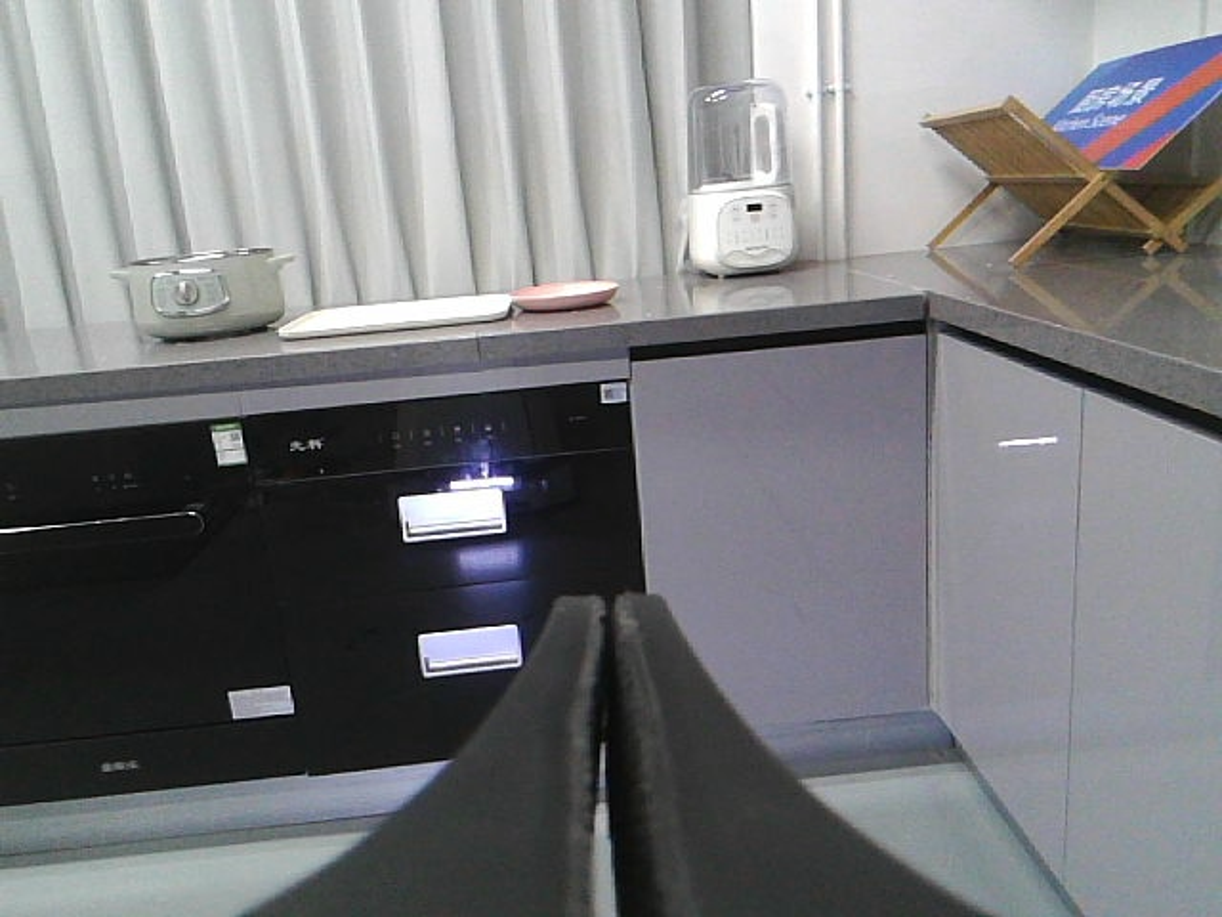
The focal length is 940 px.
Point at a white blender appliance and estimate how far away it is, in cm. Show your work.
Location: (739, 191)
Edge pixels: (732, 85), (744, 272)
Size in the image = sqrt((744 - 732)**2 + (272 - 85)**2) = 187 px
Physical size ~ 35.1 cm
Distance = focal length * physical size / size in the image = 940 * 35.1 / 187 = 176.4 cm
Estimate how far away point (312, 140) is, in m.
1.910
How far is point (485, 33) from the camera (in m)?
1.860
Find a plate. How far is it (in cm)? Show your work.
Location: (575, 295)
Edge pixels: (515, 300), (615, 291)
Size in the image = sqrt((615 - 515)**2 + (300 - 291)**2) = 100 px
Physical size ~ 17.7 cm
Distance = focal length * physical size / size in the image = 940 * 17.7 / 100 = 166.4 cm
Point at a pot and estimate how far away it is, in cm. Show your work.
Location: (205, 295)
Edge pixels: (201, 252), (208, 334)
Size in the image = sqrt((208 - 201)**2 + (334 - 252)**2) = 82 px
Physical size ~ 13.5 cm
Distance = focal length * physical size / size in the image = 940 * 13.5 / 82 = 154.8 cm
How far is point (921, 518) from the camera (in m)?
1.535
